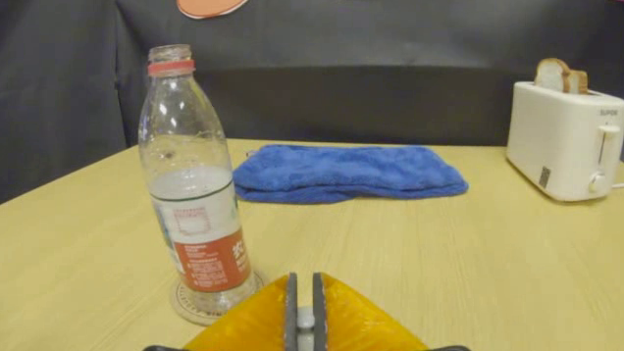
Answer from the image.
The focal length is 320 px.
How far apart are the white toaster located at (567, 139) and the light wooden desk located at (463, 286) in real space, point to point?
Roughly 278 mm.

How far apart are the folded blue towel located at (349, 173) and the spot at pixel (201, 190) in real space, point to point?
Roughly 303 mm.

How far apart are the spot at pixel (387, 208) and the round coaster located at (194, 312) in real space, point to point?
Roughly 273 mm.

